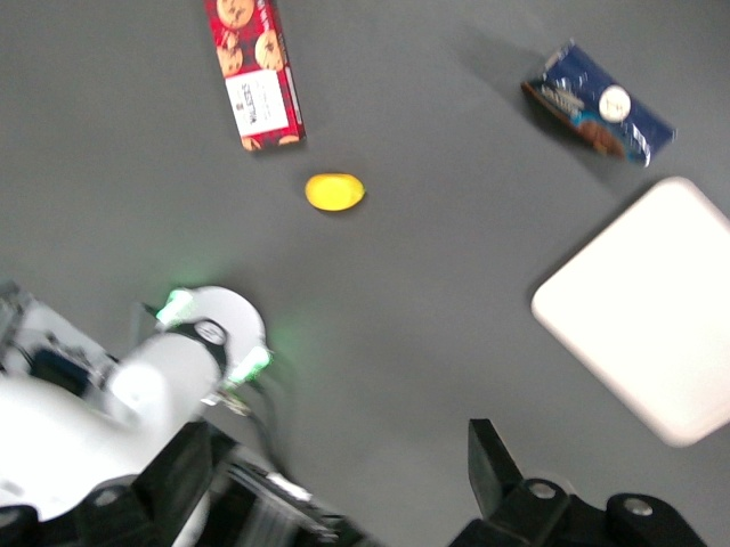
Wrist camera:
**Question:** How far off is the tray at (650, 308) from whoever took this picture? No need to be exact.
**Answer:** 572 mm

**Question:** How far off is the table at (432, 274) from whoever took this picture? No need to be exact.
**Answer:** 604 mm

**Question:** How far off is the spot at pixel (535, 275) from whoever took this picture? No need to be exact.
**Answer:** 593 mm

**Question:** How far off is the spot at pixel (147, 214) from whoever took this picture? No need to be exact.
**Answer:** 629 mm

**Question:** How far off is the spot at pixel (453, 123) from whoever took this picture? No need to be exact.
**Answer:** 536 mm

